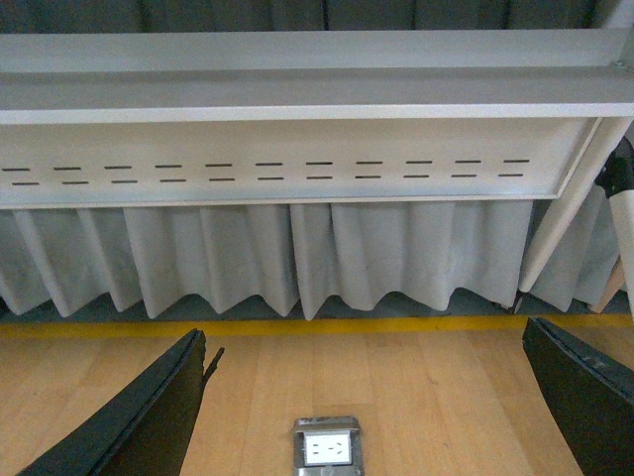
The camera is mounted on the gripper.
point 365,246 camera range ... 88 centimeters
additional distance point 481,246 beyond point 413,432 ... 18 centimeters
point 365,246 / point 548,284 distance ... 42 centimeters
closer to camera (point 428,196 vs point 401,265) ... point 428,196
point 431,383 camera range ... 80 centimeters
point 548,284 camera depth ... 89 centimeters
